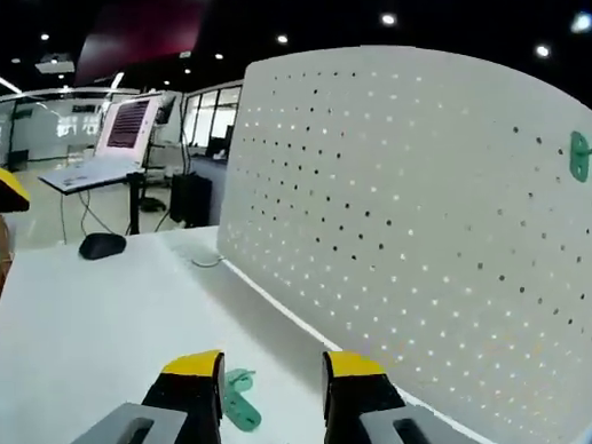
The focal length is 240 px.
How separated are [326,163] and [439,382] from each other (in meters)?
0.282

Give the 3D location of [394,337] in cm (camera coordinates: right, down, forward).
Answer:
(11.0, 12.2, 22.7)

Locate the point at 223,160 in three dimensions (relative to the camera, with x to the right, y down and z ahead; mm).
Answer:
(-762, -670, 2470)

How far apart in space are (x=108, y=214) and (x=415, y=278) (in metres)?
3.118

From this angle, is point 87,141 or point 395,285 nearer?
point 395,285

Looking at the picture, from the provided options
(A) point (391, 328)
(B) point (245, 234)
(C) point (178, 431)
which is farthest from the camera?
(B) point (245, 234)

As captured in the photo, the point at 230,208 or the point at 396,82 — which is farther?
the point at 230,208

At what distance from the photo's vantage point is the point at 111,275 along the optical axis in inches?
11.76

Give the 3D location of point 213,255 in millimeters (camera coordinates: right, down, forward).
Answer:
(-161, 65, 452)

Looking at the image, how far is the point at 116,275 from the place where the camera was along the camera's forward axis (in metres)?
0.302

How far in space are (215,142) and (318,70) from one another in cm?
267.1

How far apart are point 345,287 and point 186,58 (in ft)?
1.875

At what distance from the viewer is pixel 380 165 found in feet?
0.758

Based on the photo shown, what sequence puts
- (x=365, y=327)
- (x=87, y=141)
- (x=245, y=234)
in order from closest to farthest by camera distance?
(x=365, y=327), (x=245, y=234), (x=87, y=141)

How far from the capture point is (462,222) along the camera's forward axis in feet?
0.592

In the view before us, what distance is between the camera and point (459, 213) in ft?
0.595

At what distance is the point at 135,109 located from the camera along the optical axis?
0.574 meters

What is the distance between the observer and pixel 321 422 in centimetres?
17.4

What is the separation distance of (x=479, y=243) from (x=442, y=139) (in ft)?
0.322

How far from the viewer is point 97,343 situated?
0.577 feet

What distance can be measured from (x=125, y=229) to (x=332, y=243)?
249.6 cm

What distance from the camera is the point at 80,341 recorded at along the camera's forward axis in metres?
0.166

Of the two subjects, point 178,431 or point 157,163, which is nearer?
point 178,431
